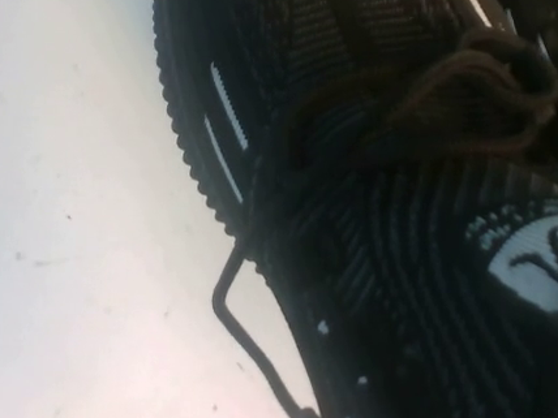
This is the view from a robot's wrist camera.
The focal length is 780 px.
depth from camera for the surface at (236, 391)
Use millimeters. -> Approximately 403 mm.
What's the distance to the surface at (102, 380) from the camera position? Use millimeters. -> Approximately 395 mm.
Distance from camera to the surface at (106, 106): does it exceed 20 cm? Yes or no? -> Yes.
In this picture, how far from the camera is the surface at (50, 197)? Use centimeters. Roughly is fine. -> Approximately 41 cm.
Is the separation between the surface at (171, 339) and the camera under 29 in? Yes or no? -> Yes.
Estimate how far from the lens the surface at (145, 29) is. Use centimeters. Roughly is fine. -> Approximately 45 cm.
